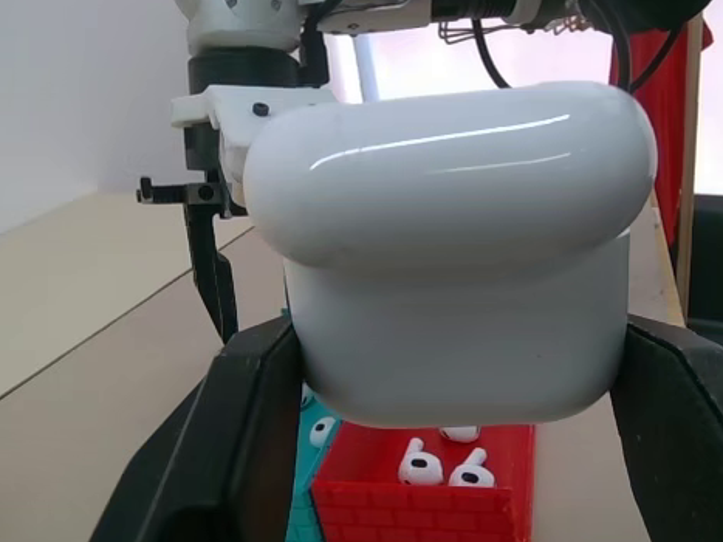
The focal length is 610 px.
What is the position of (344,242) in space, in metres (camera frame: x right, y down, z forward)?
(-0.002, -0.003, 0.078)

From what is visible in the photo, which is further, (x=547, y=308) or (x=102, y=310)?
(x=102, y=310)

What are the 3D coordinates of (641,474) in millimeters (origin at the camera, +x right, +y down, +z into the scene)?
(38, 28, 79)

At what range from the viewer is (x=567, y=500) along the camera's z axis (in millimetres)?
214

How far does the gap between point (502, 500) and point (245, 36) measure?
0.687 ft

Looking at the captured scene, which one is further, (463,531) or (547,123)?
(463,531)

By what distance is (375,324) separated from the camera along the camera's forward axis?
0.09 metres

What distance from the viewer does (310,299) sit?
88 mm

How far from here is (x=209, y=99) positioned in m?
0.26

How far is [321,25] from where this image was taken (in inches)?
11.29

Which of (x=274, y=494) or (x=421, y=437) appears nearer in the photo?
(x=274, y=494)

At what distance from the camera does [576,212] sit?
0.07 m

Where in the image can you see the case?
[454, 246]

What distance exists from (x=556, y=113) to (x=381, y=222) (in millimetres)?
25

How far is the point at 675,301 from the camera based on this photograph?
0.34 meters

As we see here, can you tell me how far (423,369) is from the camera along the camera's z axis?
0.296 ft
